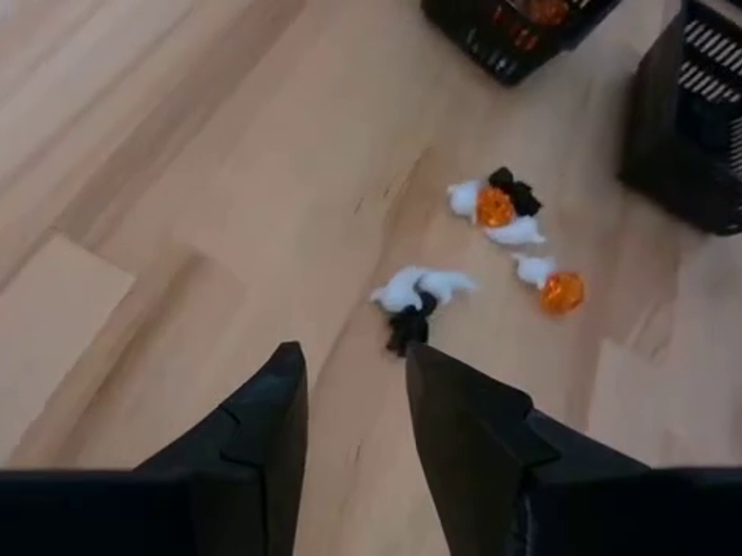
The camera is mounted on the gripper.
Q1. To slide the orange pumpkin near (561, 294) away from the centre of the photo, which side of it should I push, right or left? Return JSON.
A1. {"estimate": "left"}

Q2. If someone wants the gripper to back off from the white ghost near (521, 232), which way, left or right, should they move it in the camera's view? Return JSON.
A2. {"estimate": "left"}

